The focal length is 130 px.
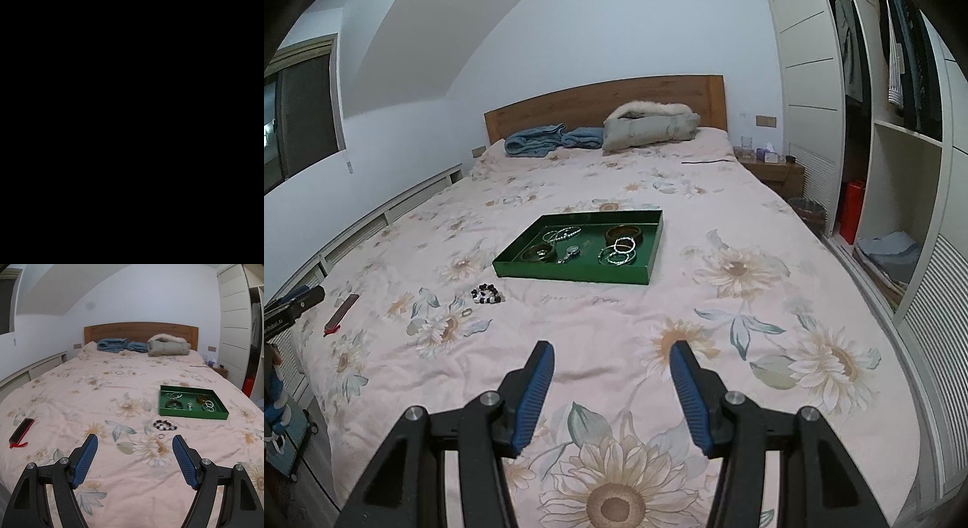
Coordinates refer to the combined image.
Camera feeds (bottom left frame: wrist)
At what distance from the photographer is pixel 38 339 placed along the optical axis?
4.261ft

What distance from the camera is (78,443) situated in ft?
1.074

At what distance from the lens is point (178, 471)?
9.90 inches

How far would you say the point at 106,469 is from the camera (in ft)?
0.846

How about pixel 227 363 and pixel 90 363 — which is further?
pixel 227 363

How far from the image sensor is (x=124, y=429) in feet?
1.271

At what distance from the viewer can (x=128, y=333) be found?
1.787 m

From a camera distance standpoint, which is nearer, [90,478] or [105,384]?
[90,478]

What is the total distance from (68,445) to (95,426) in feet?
0.370

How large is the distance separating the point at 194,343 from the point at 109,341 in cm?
131.0

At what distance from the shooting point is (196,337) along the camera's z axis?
65.21 inches

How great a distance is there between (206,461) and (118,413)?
16.37 inches

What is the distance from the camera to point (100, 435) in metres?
0.364

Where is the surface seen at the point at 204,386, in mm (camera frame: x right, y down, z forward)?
(451, -64, 694)

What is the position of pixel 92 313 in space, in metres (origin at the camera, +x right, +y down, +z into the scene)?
(-0.663, -1.403, 1.704)

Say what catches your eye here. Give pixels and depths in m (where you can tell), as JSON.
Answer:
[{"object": "small ring", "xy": [161, 436]}, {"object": "dark beaded bracelet", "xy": [164, 424]}, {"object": "green tray", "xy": [193, 415], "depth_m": 0.431}, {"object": "grey coat", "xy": [167, 346], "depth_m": 1.390}]

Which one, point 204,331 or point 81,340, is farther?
point 81,340

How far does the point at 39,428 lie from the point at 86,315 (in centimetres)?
206.9
